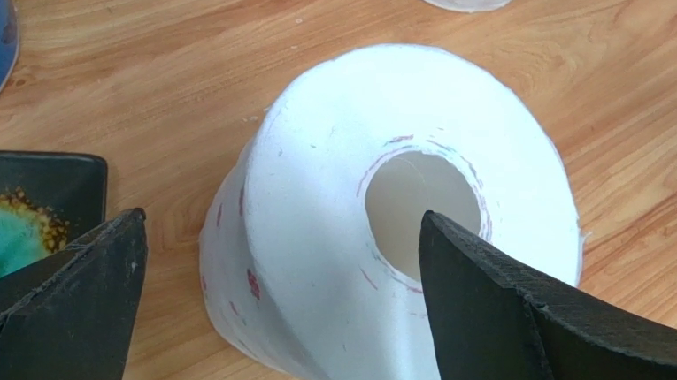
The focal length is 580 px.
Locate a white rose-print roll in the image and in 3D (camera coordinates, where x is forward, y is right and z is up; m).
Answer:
[309,164], at (0.154, -0.008, 0.007)

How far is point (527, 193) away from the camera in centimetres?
16.9

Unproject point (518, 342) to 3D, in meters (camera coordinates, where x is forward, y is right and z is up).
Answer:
(0.092, 0.027, -0.023)

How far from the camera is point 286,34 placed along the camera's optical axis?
0.989 ft

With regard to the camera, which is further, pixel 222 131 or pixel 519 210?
pixel 222 131

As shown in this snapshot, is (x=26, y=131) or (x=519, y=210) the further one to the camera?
(x=26, y=131)

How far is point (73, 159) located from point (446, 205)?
0.153m

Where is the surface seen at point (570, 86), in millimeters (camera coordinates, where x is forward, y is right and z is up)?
(356, 138, 63)

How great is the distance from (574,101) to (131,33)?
25.7 cm

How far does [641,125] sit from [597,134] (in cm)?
3.4

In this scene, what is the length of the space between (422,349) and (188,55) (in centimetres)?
19.5

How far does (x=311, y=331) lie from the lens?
14.4 cm

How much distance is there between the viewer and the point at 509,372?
0.097 meters

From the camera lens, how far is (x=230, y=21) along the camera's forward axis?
293 millimetres

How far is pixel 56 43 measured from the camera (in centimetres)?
26.0

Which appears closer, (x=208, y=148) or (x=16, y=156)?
(x=16, y=156)

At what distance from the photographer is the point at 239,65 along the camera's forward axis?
288 mm

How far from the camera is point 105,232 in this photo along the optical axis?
0.118 metres
